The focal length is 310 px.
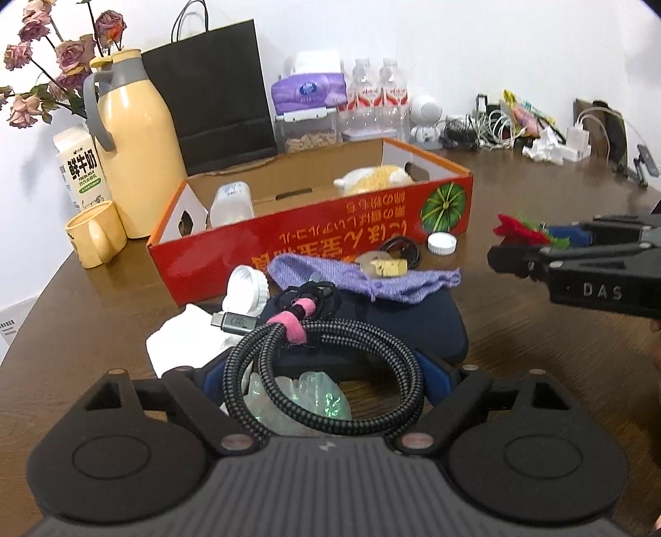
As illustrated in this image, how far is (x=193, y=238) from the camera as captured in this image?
24.6 cm

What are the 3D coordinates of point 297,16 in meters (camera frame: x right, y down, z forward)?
(-0.068, -0.569, 0.494)

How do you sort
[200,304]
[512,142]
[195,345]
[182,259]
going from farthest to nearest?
[512,142] > [200,304] > [182,259] > [195,345]

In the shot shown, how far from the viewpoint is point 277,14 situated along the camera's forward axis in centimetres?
48.3

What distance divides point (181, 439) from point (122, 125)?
18.38 inches

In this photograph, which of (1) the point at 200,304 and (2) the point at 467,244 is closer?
(1) the point at 200,304

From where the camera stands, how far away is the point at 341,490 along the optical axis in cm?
4.6

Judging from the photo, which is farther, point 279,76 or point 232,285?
point 279,76

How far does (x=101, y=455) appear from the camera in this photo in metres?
0.044

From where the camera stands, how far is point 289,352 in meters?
0.185

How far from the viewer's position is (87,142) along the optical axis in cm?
40.6

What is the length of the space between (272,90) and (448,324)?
50.9 cm

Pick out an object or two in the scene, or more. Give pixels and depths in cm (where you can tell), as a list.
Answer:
- dark pouch (393, 326)
- coiled braided cable (322, 364)
- tabletop (537, 198): 40.0 cm

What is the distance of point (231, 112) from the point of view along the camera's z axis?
1.641ft

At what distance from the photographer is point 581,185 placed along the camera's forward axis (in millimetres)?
441

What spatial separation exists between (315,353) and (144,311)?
0.695 feet

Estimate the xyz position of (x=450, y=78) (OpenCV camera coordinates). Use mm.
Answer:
(319, -519, 641)

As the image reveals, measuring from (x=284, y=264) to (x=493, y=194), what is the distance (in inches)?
13.99
